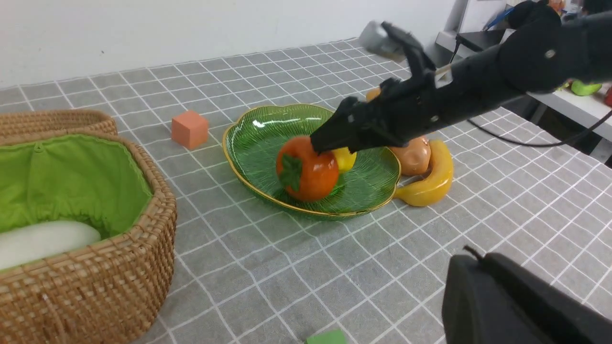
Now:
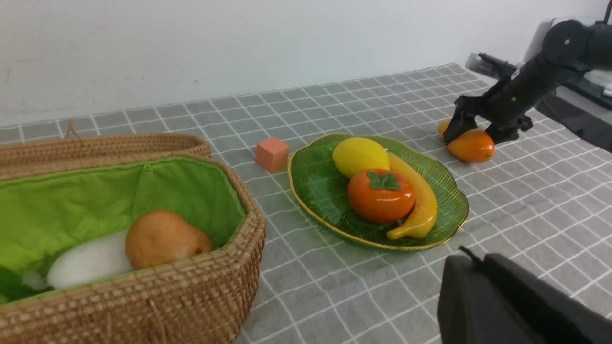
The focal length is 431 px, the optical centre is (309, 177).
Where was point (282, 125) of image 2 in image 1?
[201, 98]
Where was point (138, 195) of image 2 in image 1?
[30, 179]
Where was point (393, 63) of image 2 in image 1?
[317, 33]
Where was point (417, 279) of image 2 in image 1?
[341, 249]
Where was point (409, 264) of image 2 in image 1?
[333, 235]
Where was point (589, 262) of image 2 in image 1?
[500, 221]
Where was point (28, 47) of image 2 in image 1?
out of view
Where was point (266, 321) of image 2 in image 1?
[186, 304]
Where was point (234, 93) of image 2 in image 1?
[148, 65]
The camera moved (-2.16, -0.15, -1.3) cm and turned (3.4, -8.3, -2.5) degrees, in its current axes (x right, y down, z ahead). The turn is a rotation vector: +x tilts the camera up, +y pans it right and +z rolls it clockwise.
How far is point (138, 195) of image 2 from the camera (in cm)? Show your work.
Match in image 1: (30, 179)
Lens distortion: small
Corrected for the turn = (30, 179) rotated by (-3.4, 8.3, 2.5) degrees = (111, 194)
Disparity in x = 111 − 138 = -27 px
Pixels from centre = 111 − 309 = -198 px
Depth = (focal length × move right − pixels from centre × move ahead) ÷ disparity = (431 × (-2.16) − (-198) × (-1.3)) ÷ (-27) = (-930.96 − 257.4) ÷ (-27) = -1188.36 ÷ (-27) = 44.0 cm
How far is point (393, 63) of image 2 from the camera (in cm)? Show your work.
Match in image 1: (317, 33)
Lens distortion: small
Corrected for the turn = (317, 33) rotated by (-3.4, 8.3, 2.5) degrees = (385, 61)
Disparity in x = 385 − 393 = -8 px, too small to triangulate
Estimated depth ≈ 109.5 cm
